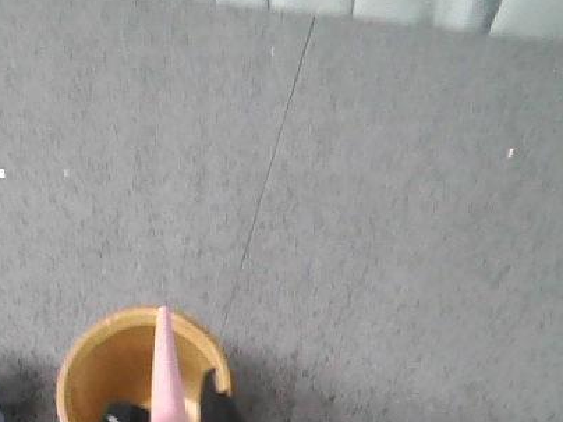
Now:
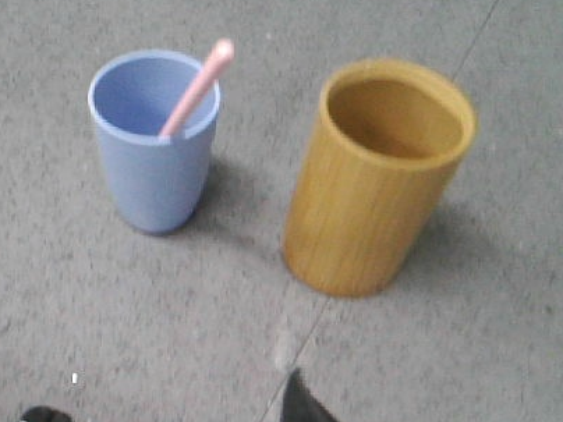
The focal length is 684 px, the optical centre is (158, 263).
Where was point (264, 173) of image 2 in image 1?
hidden
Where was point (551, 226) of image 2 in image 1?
[388, 357]
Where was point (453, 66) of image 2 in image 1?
[264, 160]
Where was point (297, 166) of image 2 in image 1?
hidden
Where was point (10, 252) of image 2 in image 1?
out of view
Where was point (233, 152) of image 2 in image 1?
[43, 348]
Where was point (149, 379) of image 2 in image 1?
out of view
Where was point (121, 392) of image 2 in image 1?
out of view
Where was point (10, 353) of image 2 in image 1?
out of view
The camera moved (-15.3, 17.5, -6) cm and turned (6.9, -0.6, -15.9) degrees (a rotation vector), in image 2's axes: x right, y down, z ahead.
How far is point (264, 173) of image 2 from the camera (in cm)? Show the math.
Match in image 1: hidden, so can't triangulate
Depth by eye ~ 51.0 cm
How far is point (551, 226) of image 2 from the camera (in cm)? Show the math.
Match in image 1: (388, 357)
Lens distortion: small
Without the rotation = (388, 357) rotated by (-6.9, 0.6, 15.9) degrees = (356, 505)
Disparity in y = 505 - 226 = 279 px
Pixels from centre = 505 - 263 = 242 px
Depth = (focal length * move down - pixels from centre * move ahead) / disparity = (684 * 17.5 - 242 * (-6)) / 279 = (11970 - (-1452)) / 279 = 13422 / 279 = 48.1 cm
